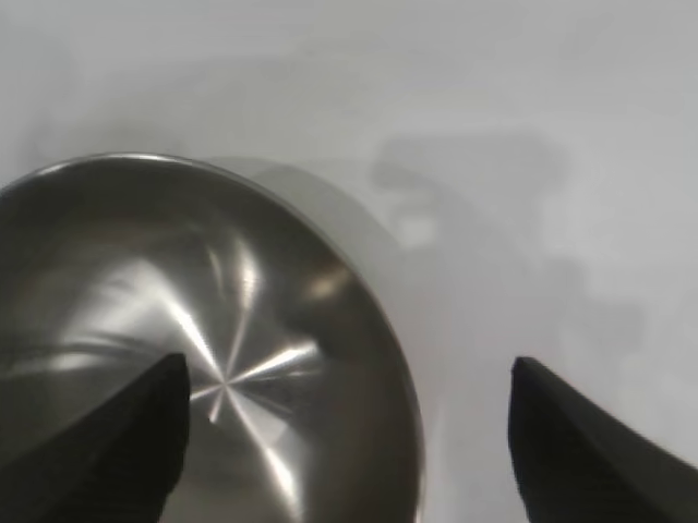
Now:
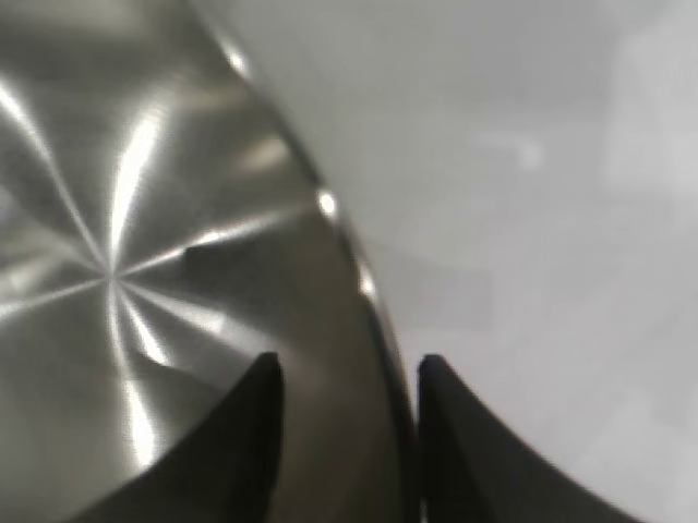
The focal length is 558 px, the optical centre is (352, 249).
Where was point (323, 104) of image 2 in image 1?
[362, 262]
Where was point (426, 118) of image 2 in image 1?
[429, 274]
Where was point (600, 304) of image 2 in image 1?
hidden
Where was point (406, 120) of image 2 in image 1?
[416, 275]
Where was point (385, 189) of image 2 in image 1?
[401, 319]
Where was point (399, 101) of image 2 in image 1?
[412, 263]
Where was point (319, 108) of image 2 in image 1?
[359, 265]
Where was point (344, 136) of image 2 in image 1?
[374, 283]
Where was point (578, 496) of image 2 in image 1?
on the gripper
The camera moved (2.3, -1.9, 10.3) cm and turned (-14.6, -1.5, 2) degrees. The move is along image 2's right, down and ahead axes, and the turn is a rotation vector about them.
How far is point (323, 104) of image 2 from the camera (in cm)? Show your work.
In image 1: (362, 262)
Lens distortion: small
Corrected for the turn = (362, 262) rotated by (14.6, 1.5, -2) degrees = (375, 117)
Shift in x = 375 − 323 = 52 px
Pixels from centre = 375 − 352 = 23 px
Depth = (focal length × move right − pixels from centre × move ahead) ÷ shift = (558 × 2.3 − 23 × 10.3) ÷ 52 = (1283.4 − 236.9) ÷ 52 = 1046.5 ÷ 52 = 20.1 cm
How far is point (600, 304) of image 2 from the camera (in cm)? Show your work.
In image 1: hidden, so can't triangulate
Estimated depth ≈ 20.2 cm
